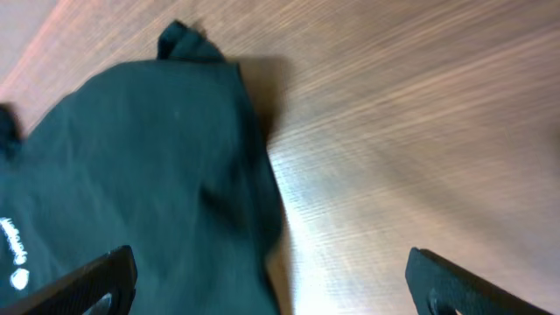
<question>For alignment with the dark garment located at 138,171, would you move the gripper left or right?</question>
<answer>left</answer>
<question>What distance along the pointing axis separates the jaws from the dark garment located at 138,171?</question>
<answer>14.8 centimetres</answer>
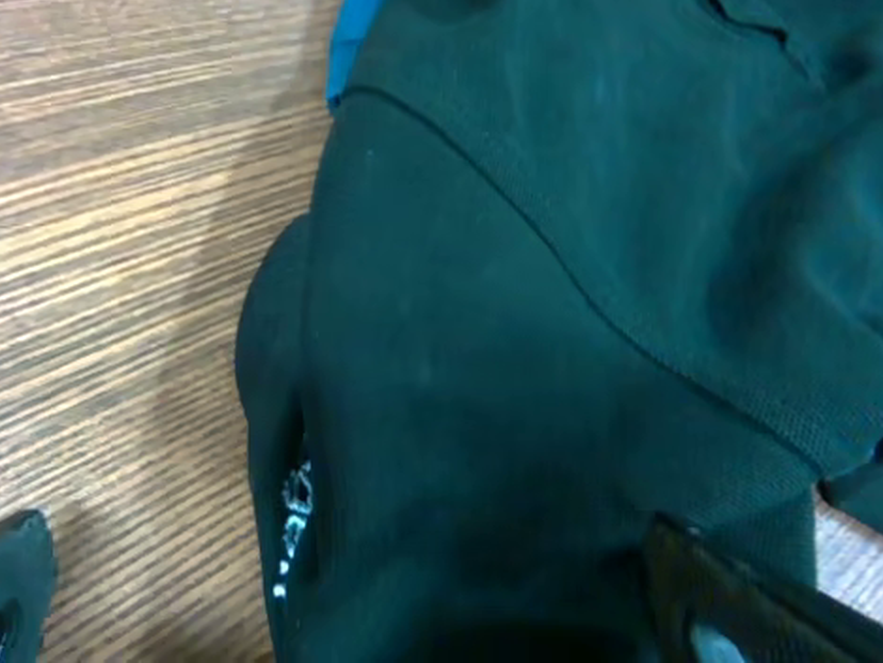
<question>For alignment with the dark garment located at 597,324, would you move the gripper left or right?</question>
<answer>right</answer>
<question>What distance along the pointing axis separates the jaws from the dark garment located at 597,324?</question>
<answer>5.9 centimetres</answer>
